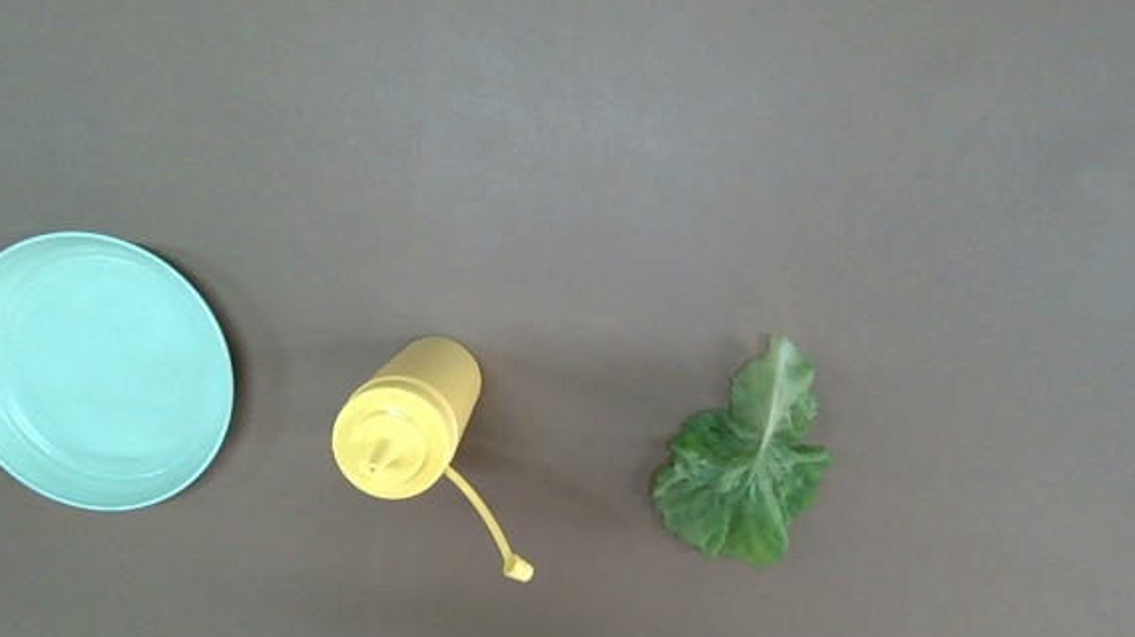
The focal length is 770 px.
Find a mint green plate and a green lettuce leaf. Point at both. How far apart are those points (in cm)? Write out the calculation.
Mint green plate: pixel (86, 353), depth ≈ 55.0 cm
Green lettuce leaf: pixel (741, 474), depth ≈ 55.4 cm
Gap in the image plane ≈ 47.9 cm
Depth gap = 55.4 - 55.0 = 0.4 cm
Total distance = sqrt(gap in the image plane^2 + depth gap^2) = sqrt(47.9^2 + 0.4^2) = 47.9 cm
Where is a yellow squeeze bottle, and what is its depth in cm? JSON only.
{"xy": [401, 424], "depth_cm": 39.0}
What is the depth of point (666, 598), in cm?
59.6
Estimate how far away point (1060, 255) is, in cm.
53.4
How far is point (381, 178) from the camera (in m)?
0.527
